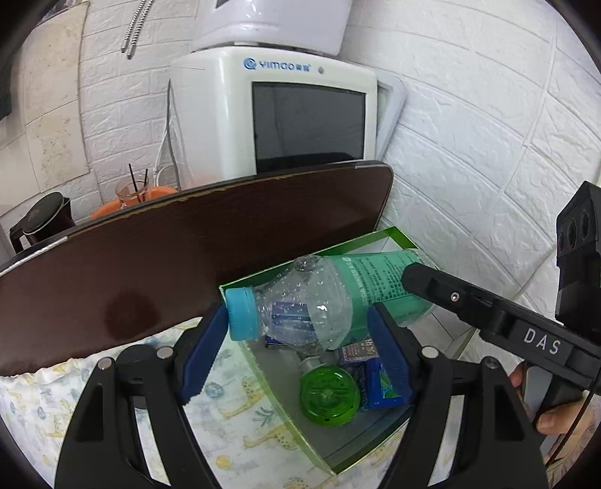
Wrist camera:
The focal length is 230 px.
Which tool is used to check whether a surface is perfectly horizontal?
A spirit level
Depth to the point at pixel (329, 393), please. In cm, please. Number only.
18.4
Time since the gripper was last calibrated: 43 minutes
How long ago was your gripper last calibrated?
43 minutes ago
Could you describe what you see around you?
My gripper is around a plastic bottle over an open, green-rimmed box that holds a few other items, on a patterned cloth. Behind a dark brown panel there is a white appliance with a dark screen, and a black-handled container stands off to the left. The walls are white with a brick pattern.
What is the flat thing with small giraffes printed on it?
A patterned cloth
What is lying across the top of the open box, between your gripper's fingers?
It is a clear plastic bottle with a light blue cap and a green label.
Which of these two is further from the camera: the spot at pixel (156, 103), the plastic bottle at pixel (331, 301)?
spot at pixel (156, 103)
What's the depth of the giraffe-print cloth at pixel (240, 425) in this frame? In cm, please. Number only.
17.6
